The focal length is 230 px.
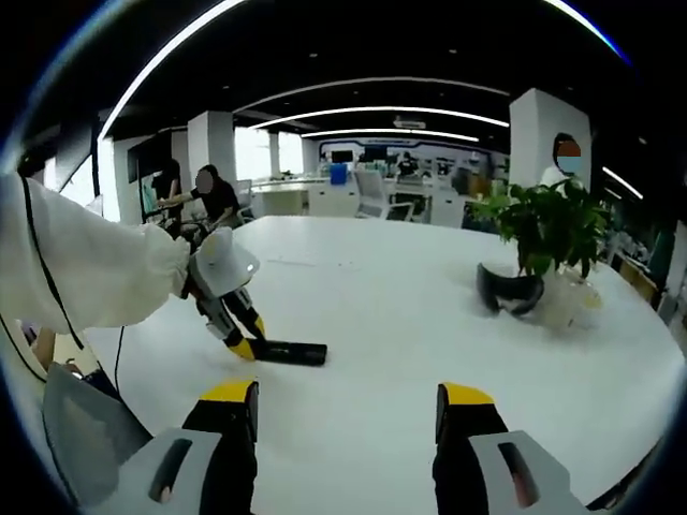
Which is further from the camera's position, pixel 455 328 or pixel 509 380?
pixel 455 328

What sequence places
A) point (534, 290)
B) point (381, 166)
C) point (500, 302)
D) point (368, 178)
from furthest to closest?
1. point (381, 166)
2. point (368, 178)
3. point (500, 302)
4. point (534, 290)

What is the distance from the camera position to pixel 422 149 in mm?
4580

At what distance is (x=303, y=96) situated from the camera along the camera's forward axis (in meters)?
3.02

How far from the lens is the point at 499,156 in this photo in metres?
3.89

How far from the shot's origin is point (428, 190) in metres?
2.42

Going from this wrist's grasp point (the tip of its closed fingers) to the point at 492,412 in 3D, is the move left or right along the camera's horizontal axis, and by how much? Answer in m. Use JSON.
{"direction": "right", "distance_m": 0.053}

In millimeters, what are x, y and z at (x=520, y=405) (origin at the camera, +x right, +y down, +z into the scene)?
(256, 190, 217)

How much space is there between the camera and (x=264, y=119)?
3.73 m

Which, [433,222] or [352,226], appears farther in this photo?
[433,222]

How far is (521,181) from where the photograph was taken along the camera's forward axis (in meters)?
2.01

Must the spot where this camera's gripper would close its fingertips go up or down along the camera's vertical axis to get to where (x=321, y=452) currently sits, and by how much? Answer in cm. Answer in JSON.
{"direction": "down", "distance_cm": 14.8}

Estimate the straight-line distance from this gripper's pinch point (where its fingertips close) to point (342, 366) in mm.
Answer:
215

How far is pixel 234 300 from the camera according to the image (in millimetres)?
323

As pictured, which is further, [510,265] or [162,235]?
[510,265]

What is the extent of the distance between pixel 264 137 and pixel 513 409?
5.79 m

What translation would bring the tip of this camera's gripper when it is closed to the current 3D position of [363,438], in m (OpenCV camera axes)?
(0.010, 0.138, 0.091)

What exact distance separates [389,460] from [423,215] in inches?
98.44

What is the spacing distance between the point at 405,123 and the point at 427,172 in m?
1.27

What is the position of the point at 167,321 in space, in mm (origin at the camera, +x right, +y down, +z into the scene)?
(-409, 106, 399)

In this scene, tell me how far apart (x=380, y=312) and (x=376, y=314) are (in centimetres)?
1.1

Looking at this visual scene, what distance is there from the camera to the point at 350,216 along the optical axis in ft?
8.33

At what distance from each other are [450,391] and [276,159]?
5.72 meters

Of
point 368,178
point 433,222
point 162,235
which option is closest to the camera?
point 162,235

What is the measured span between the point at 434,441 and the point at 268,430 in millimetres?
202

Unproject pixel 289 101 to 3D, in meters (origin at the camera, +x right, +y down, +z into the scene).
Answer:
(-1.026, -3.202, 3.172)

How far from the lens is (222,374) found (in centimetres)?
29.6
